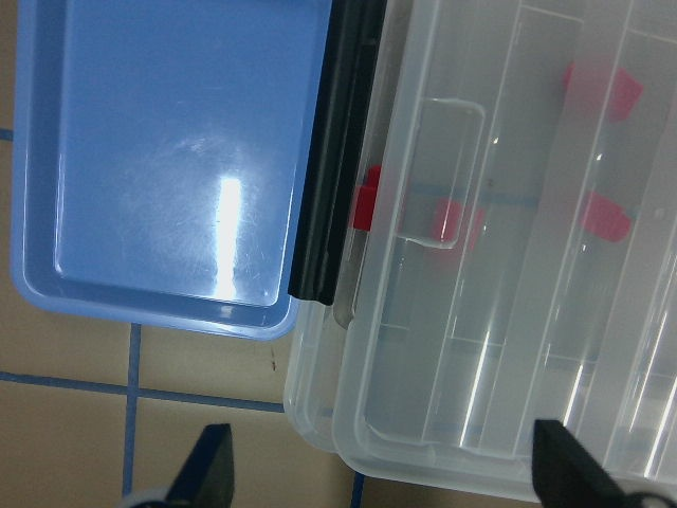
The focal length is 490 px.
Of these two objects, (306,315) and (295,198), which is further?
(295,198)

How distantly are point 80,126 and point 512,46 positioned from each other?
0.394 meters

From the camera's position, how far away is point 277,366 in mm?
494

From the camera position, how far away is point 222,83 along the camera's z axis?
440 mm

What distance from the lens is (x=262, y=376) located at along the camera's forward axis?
49.6cm

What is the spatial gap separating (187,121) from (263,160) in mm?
77

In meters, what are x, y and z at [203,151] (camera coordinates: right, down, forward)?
(-0.129, -0.093, 0.451)

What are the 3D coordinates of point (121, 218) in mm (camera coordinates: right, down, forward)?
(-209, -33, 461)

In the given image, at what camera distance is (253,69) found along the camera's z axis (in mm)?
438

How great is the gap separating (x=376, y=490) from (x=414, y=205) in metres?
0.305

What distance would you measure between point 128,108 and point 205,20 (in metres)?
0.105

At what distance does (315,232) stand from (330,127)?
59mm

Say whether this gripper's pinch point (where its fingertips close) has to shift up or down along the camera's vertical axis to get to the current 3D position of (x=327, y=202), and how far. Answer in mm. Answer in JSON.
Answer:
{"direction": "up", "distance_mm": 87}

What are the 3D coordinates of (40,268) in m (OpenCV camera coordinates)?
(-0.282, 0.014, 0.454)

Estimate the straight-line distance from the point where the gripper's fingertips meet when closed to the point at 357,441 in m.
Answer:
0.177

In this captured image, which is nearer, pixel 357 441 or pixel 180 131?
pixel 357 441

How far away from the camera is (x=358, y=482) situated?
51.8 cm

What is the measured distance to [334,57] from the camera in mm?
265

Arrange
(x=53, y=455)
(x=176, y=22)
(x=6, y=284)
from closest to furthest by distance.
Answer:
(x=176, y=22) → (x=6, y=284) → (x=53, y=455)

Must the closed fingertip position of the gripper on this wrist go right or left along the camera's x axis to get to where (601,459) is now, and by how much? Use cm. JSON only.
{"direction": "right", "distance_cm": 23.4}

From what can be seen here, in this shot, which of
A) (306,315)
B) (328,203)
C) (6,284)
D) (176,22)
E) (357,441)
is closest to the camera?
(328,203)

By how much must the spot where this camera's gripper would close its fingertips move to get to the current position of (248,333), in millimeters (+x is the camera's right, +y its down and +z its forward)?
(-101, 18, 300)

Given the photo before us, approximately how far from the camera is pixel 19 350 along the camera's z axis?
48.7cm

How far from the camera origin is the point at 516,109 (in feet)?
1.456

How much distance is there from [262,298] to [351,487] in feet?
0.743

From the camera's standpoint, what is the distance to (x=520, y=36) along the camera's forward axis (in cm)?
43.2
